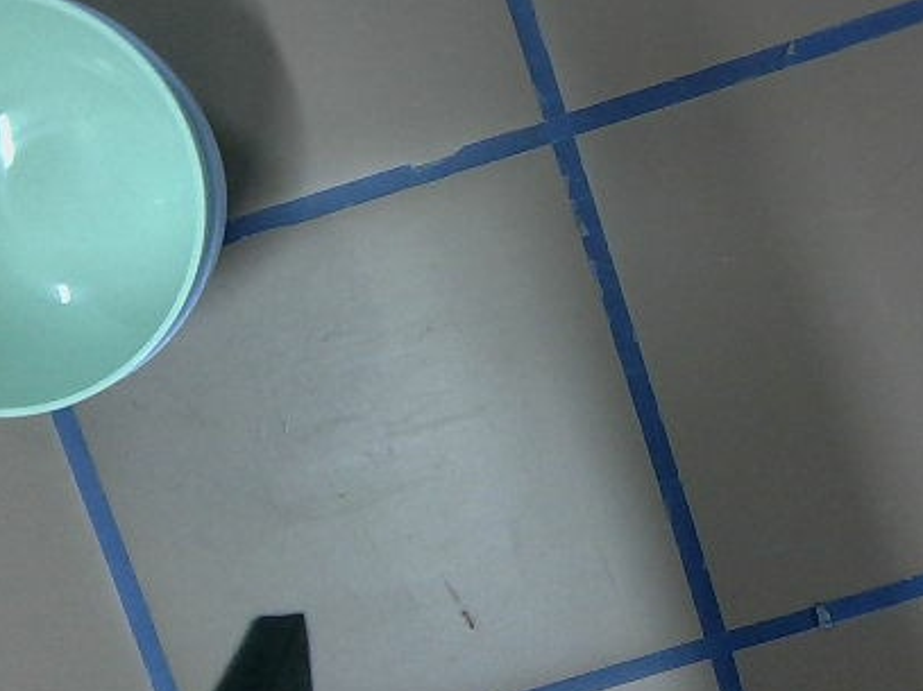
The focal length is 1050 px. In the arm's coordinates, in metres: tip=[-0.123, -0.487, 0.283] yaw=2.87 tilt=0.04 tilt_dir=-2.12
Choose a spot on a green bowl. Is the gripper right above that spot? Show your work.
Green bowl: at (19, 200)
Going straight down, the gripper lands at: (568, 339)
Gap right in the picture: about -0.223 m
Gap up in the picture: about 0.063 m
Picture right, in the arm's axes = (cos(yaw), sin(yaw)) = (cos(2.87), sin(2.87)) = (-0.963, 0.268)
Picture up, in the arm's axes = (-sin(yaw), cos(yaw)) = (-0.268, -0.963)
Move = gap right * picture right + gap up * picture up = -0.223 * (-0.963, 0.268) + 0.063 * (-0.268, -0.963) = (0.198, -0.120) m
New position = tip + move = (-0.123, -0.487) + (0.198, -0.120) = (0.075, -0.607) m
Length of the move = sqrt(0.198^2 + (-0.120)^2) = 0.232 m
Lined up (within 0.02 m)? 0.232 >= 0.02, so no
